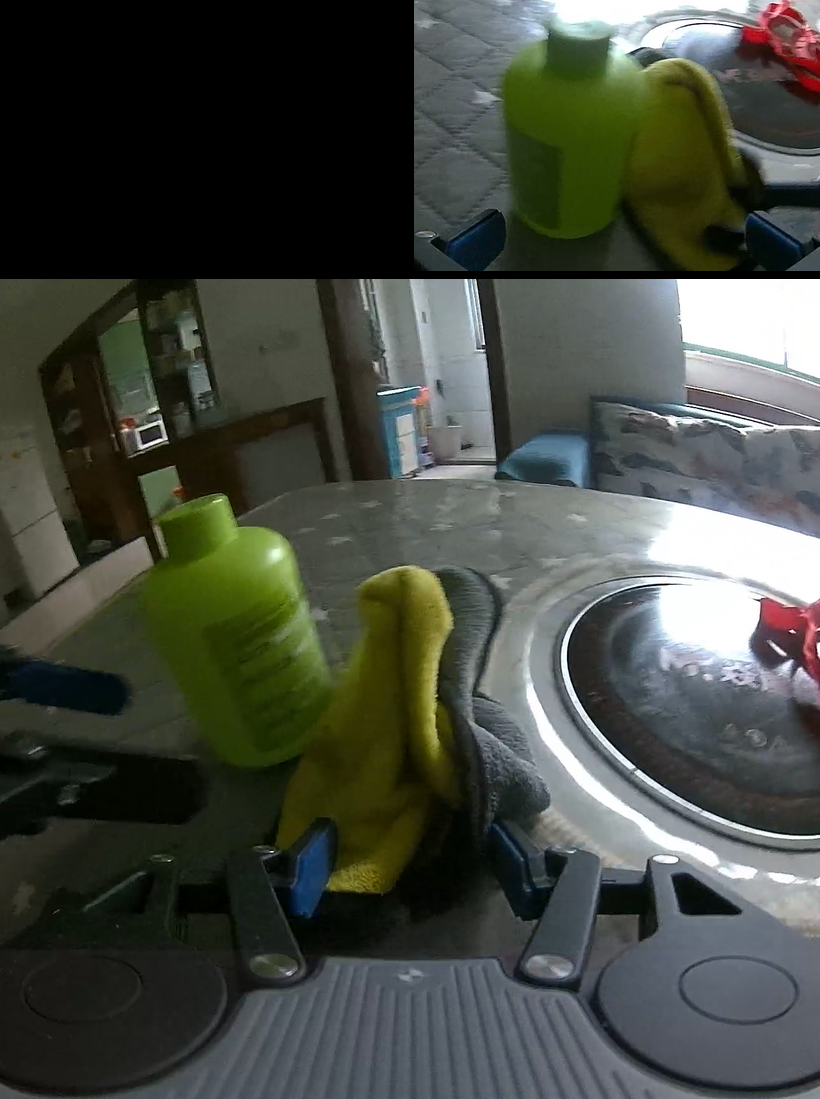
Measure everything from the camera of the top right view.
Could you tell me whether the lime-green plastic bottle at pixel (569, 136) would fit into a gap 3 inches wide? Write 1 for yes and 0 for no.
1
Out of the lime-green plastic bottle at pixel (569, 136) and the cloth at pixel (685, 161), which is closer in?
The lime-green plastic bottle.
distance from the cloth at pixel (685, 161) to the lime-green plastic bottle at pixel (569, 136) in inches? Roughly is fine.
4 inches.
